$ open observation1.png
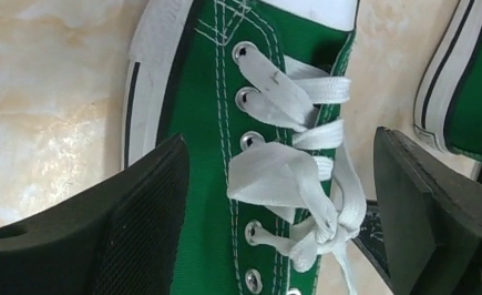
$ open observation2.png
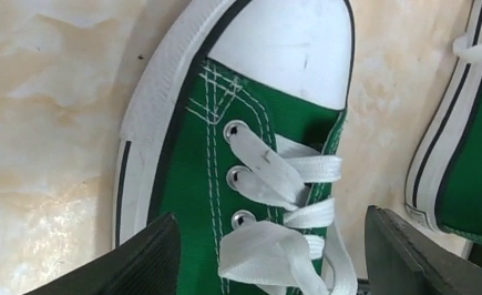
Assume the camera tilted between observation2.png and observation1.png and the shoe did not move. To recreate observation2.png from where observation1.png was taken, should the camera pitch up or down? up
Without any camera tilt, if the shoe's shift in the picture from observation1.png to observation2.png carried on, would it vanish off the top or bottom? bottom
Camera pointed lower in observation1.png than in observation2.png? yes
